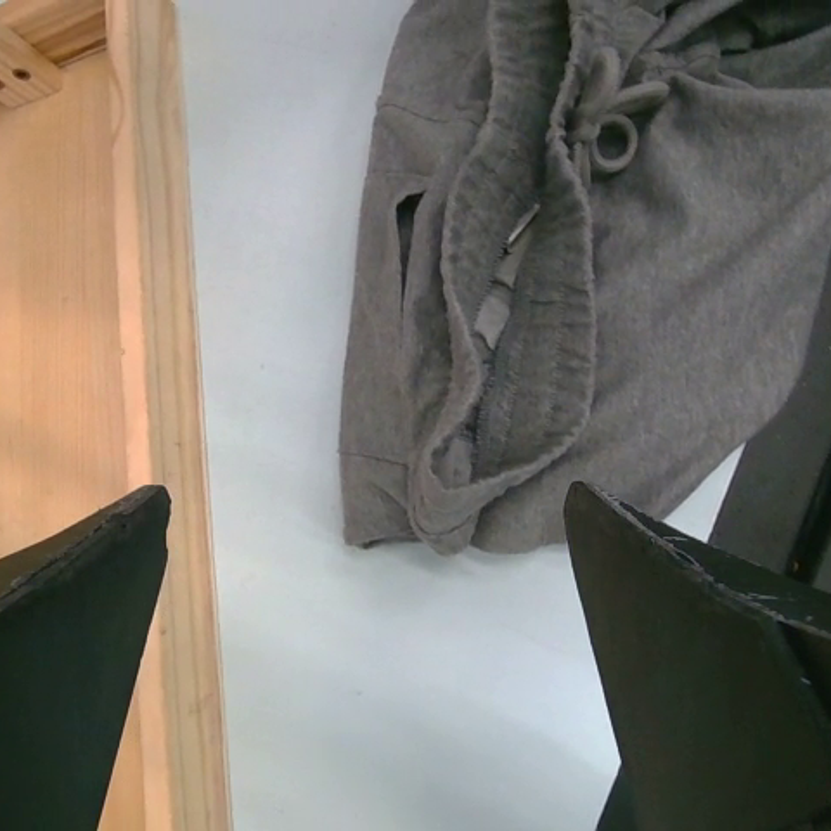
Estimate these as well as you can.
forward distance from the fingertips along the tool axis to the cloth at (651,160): 197 millimeters
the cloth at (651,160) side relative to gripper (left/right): right
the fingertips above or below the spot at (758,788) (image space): above
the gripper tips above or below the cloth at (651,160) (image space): below
